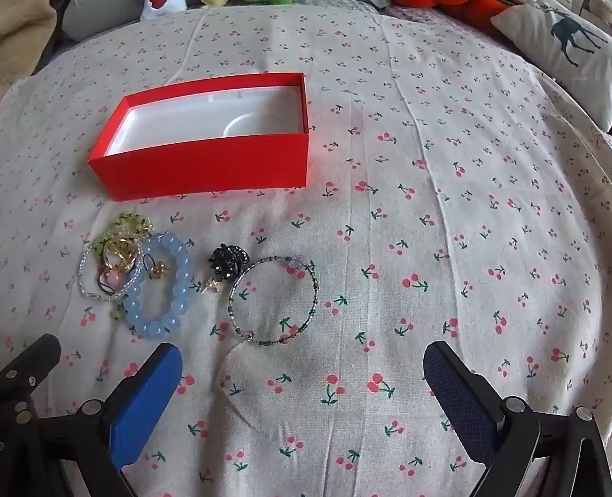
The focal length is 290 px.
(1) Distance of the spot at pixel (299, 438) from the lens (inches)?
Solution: About 5.2 in.
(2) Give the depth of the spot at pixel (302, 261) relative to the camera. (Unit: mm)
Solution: About 195 mm.
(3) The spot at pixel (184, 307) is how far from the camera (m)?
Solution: About 0.179 m.
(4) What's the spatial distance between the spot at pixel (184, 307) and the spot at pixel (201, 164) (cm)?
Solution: About 10.4 cm.
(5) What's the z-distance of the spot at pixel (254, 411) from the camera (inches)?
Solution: About 5.5 in.
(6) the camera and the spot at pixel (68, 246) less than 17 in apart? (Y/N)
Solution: Y.
